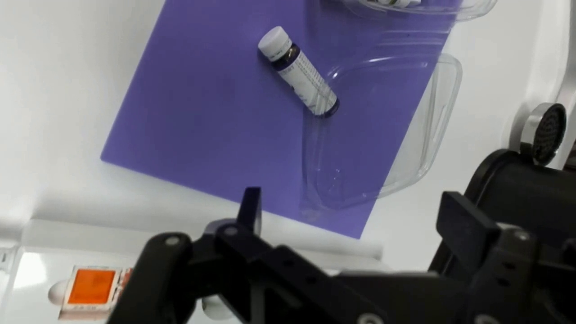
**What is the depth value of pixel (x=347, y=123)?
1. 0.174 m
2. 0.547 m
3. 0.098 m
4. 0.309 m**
4

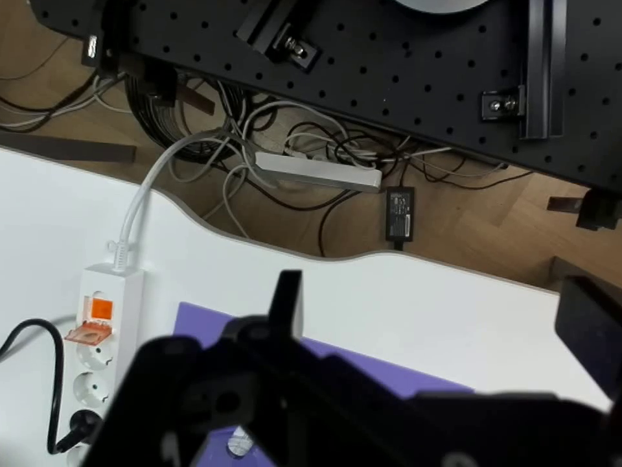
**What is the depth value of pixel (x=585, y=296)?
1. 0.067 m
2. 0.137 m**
2

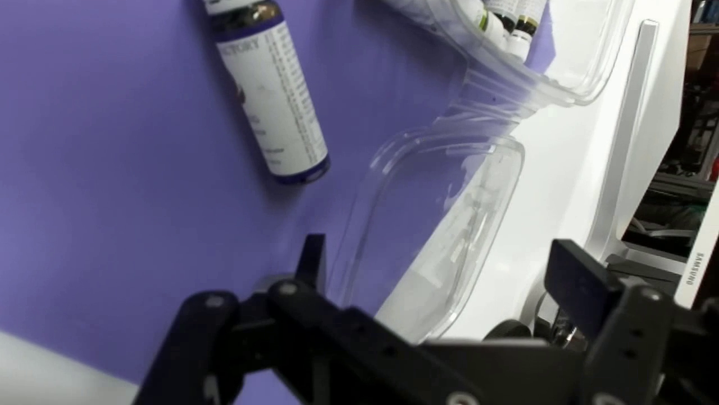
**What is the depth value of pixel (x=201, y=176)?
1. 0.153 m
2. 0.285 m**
1

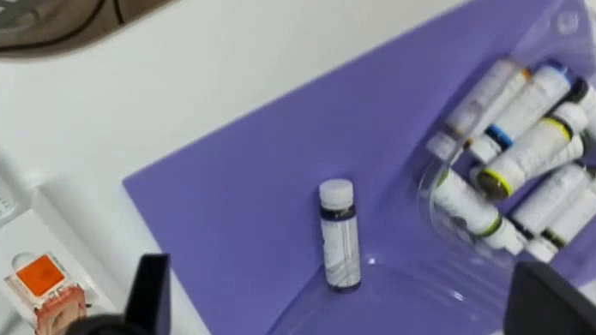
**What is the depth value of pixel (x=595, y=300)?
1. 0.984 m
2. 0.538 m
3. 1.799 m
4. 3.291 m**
2

